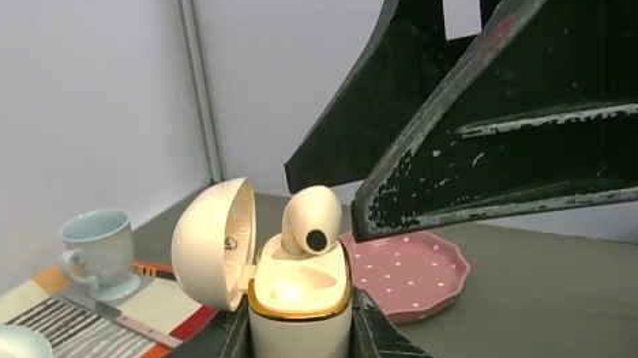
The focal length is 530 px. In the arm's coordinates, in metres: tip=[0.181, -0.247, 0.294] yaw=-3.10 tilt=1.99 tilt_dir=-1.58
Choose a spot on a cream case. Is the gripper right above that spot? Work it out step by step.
Cream case: at (296, 283)
Going straight down, the gripper lands at: (302, 302)
Gap right in the image: about 0.001 m
Gap up in the image: about -0.024 m (as if seen from straight overhead; perspective puts the point's pixel above the landing spot)
Image right, in the arm's axes = (cos(yaw), sin(yaw)) = (cos(-3.10), sin(-3.10)) = (-0.999, -0.042)
Image up, in the arm's axes = (-sin(yaw), cos(yaw)) = (0.042, -0.999)
Move = gap right * image right + gap up * image up = 0.001 * (-0.999, -0.042) + (-0.024) * (0.042, -0.999) = (-0.002, 0.024) m
Target = tip + move = (0.181, -0.247) + (-0.002, 0.024) = (0.179, -0.223) m
Distance to move = sqrt((-0.002)^2 + 0.024^2) = 0.024 m
Lined up (within 0.02 m)? 0.024 >= 0.02, so no
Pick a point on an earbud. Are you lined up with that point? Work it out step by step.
Earbud: at (311, 215)
Going straight down, the gripper lands at: (302, 302)
Gap right in the image: about 0.006 m
Gap up in the image: about -0.005 m (as if seen from straight overhead; perspective puts the point's pixel above the landing spot)
Image right, in the arm's axes = (cos(yaw), sin(yaw)) = (cos(-3.10), sin(-3.10)) = (-0.999, -0.042)
Image up, in the arm's axes = (-sin(yaw), cos(yaw)) = (0.042, -0.999)
Move = gap right * image right + gap up * image up = 0.006 * (-0.999, -0.042) + (-0.005) * (0.042, -0.999) = (-0.006, 0.005) m
Target = tip + move = (0.181, -0.247) + (-0.006, 0.005) = (0.175, -0.242) m
Distance to move = sqrt((-0.006)^2 + 0.005^2) = 0.008 m
Lined up (within 0.02 m)? 0.008 < 0.02, so yes
